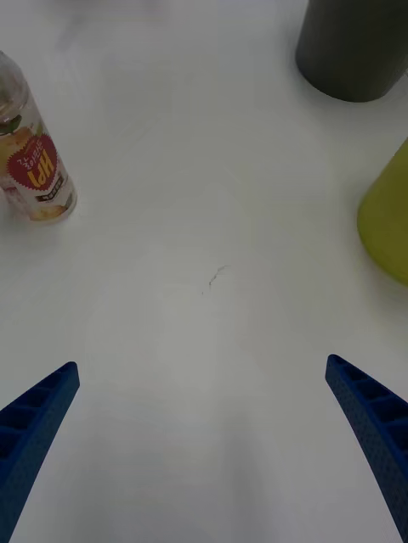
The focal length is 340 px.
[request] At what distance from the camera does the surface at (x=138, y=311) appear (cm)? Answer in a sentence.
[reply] From where the picture was taken, the surface at (x=138, y=311) is about 33.4 cm away.
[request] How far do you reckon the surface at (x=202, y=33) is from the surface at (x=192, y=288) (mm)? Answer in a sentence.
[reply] The surface at (x=202, y=33) and the surface at (x=192, y=288) are 405 mm apart.
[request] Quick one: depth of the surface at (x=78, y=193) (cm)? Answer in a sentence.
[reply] Measured from the camera, the surface at (x=78, y=193) is 37.5 cm away.
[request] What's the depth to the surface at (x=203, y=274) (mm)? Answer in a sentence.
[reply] The z-distance from the camera to the surface at (x=203, y=274) is 355 mm.
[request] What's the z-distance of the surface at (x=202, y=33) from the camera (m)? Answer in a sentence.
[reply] From the lens, the surface at (x=202, y=33) is about 0.497 m away.
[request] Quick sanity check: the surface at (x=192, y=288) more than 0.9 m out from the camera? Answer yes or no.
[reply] no
